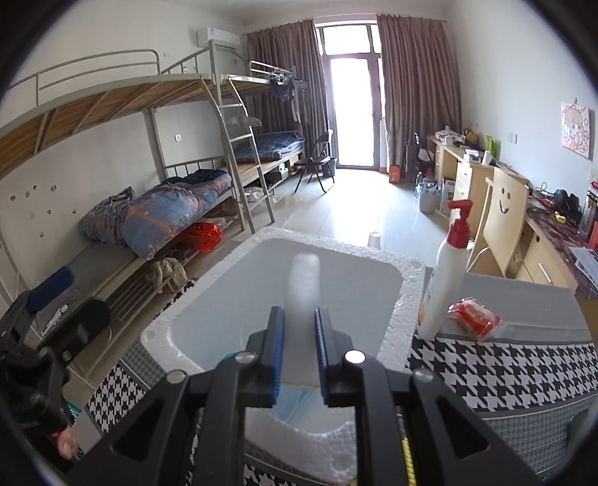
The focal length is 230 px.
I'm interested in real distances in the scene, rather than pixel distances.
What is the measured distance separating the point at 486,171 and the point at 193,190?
213.0 cm

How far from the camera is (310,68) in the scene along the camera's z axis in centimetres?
265.9

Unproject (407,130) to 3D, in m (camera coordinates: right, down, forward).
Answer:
(1.608, -1.850, 2.773)

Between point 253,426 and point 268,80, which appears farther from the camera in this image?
point 268,80

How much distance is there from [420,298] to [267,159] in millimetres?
2996

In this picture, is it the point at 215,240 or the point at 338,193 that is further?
the point at 338,193

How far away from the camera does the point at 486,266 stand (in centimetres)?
103.9

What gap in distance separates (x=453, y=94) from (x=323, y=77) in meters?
2.00

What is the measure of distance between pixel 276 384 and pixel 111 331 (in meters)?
1.74

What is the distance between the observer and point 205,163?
2343mm

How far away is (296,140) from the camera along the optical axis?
3.17 meters

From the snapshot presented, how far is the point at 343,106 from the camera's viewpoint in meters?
3.06

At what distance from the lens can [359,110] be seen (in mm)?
3012

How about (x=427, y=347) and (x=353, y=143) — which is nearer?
(x=427, y=347)

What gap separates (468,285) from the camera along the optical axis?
13.64 inches

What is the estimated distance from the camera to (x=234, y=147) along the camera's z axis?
2985 mm

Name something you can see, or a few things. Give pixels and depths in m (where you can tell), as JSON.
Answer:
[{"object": "houndstooth counter", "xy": [505, 366]}, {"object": "soft white foam roll", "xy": [302, 284], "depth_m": 0.141}, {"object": "white foam box", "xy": [392, 322], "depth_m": 0.135}, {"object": "red packet", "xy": [474, 316], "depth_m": 0.269}, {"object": "pump bottle", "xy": [445, 284], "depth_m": 0.227}]

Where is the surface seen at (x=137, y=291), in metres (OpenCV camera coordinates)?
(-1.227, 0.278, 1.402)
